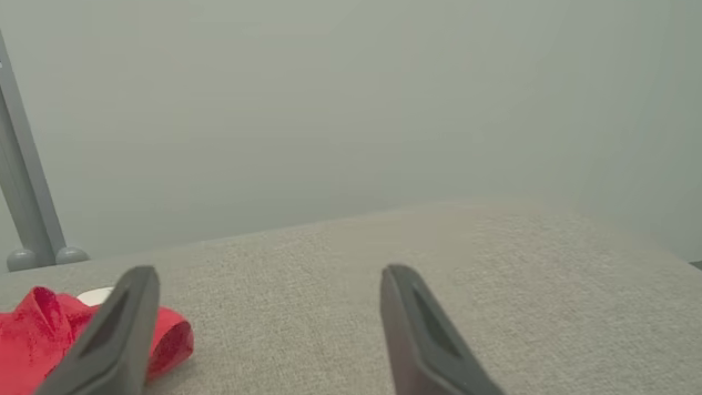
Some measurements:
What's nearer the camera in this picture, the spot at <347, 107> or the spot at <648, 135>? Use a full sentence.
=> The nearer to the camera, of the spot at <347, 107> and the spot at <648, 135>, is the spot at <347, 107>.
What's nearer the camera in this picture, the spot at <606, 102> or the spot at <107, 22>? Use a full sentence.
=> The nearer to the camera, of the spot at <606, 102> and the spot at <107, 22>, is the spot at <107, 22>.
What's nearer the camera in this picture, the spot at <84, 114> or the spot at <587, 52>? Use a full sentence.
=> The nearer to the camera, of the spot at <84, 114> and the spot at <587, 52>, is the spot at <84, 114>.
